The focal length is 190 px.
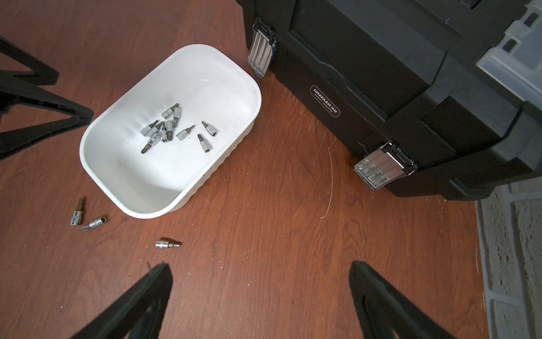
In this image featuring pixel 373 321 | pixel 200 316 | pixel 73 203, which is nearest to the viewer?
pixel 373 321

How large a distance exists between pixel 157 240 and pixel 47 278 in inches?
6.07

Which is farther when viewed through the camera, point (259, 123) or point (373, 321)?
point (259, 123)

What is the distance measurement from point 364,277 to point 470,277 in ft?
1.18

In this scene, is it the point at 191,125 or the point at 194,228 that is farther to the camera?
the point at 191,125

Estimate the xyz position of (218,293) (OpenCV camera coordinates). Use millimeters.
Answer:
(-62, 167, 269)

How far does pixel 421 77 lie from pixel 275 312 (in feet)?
1.02

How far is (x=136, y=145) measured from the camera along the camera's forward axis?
315mm

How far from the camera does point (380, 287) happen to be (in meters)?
0.08

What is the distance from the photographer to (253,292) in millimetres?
272

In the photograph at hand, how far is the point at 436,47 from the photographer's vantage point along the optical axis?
0.551 feet

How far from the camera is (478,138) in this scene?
0.561 feet

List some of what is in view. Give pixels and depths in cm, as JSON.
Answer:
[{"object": "worktop", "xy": [264, 205], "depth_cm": 30.4}]

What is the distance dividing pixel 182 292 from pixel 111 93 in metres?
0.34

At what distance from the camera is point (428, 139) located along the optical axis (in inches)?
7.94

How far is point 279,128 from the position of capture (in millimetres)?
338

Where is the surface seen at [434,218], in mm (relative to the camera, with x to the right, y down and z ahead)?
(283, 79, 311)

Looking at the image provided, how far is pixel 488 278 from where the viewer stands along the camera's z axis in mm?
303
